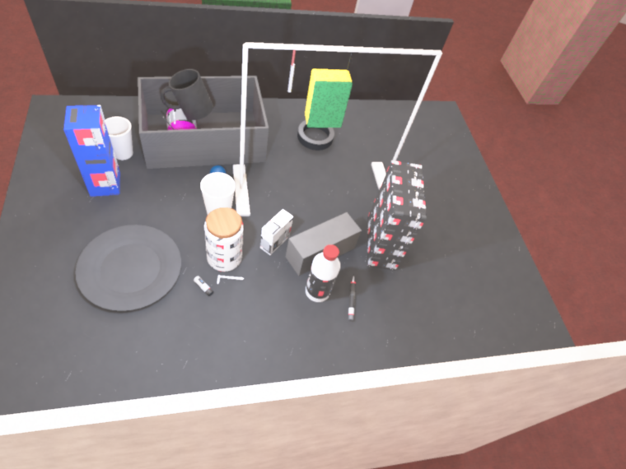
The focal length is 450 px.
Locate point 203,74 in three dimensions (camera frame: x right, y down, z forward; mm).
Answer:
(-361, -531, 1510)

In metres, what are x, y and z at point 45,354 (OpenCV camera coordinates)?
(-0.503, 0.226, 0.855)

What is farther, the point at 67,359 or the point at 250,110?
the point at 250,110

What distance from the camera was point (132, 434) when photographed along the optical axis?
22.80 inches

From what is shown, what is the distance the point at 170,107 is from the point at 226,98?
6.95 inches

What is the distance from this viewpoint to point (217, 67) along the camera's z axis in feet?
4.916

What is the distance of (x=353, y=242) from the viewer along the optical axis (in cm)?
106.5

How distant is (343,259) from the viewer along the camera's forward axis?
1.075 metres

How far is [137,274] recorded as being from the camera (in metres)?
0.971

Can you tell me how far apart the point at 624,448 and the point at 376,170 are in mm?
1432

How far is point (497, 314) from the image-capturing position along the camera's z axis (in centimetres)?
105.3

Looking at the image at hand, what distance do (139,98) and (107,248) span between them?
382mm

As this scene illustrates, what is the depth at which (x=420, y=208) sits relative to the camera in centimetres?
91.9

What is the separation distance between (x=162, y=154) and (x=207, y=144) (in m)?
0.111

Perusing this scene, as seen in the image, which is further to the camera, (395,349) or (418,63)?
(418,63)

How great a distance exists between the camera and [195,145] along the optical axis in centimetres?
111.1

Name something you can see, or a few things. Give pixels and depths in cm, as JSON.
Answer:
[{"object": "cup", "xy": [123, 141], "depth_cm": 109.0}, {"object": "battery", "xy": [203, 285], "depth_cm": 96.8}, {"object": "block", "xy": [320, 237], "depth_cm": 100.8}]

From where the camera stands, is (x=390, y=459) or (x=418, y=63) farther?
(x=418, y=63)
